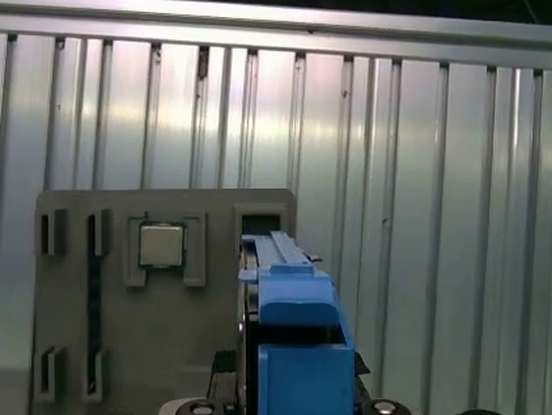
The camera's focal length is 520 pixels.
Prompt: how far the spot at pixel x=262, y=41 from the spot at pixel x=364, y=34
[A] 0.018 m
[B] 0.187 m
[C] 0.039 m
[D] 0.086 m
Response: [D]

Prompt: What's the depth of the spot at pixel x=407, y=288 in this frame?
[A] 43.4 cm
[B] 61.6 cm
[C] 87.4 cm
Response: [A]

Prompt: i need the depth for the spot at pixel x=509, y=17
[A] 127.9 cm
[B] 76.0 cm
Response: [A]

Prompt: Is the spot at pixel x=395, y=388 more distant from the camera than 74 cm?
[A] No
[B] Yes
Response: [A]

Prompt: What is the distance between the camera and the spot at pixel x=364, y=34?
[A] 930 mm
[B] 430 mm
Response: [B]

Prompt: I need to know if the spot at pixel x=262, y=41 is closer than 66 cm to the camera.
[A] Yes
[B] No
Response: [A]

